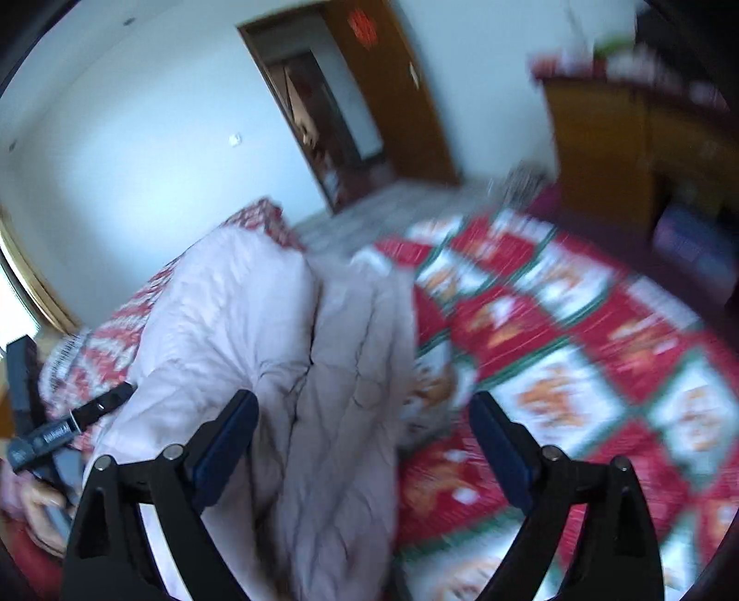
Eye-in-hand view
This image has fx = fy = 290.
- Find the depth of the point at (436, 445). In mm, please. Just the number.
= 173
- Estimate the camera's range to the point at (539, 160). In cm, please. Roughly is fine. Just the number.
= 112
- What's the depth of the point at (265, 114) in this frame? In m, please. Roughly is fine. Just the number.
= 1.80
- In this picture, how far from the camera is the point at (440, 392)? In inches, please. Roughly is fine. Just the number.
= 8
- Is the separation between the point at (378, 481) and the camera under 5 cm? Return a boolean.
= False
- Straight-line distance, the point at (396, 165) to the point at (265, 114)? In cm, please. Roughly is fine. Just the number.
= 133
